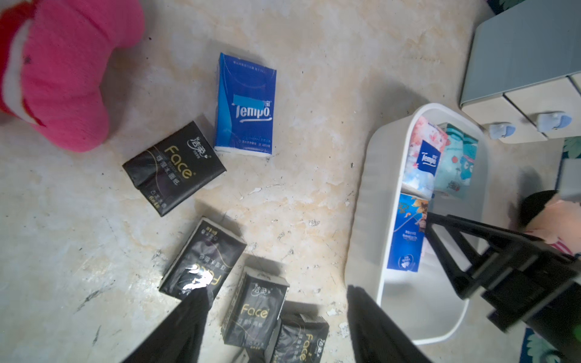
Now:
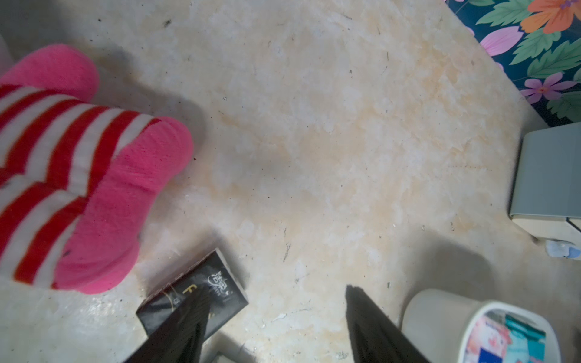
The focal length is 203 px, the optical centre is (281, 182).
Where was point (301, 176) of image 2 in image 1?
[261, 61]
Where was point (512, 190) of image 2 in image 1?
[463, 83]
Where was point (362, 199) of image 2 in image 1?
[323, 86]
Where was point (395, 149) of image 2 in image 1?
[353, 38]
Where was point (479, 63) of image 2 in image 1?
out of view
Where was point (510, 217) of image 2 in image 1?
[460, 107]
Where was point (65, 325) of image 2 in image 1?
[53, 195]
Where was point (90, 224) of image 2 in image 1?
[43, 34]
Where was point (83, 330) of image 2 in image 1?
[72, 199]
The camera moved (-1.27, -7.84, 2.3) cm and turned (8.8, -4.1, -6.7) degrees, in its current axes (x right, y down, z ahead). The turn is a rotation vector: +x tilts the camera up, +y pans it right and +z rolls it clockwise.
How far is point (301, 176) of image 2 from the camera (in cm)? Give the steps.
Match in image 1: (261, 61)
Lens distortion: small, but non-square pixels can throw off triangulation
Estimated depth ≈ 20.1 cm
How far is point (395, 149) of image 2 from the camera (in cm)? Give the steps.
Match in image 1: (353, 38)
Lens distortion: small, but non-square pixels can throw off triangulation
Estimated depth ≈ 24.3 cm
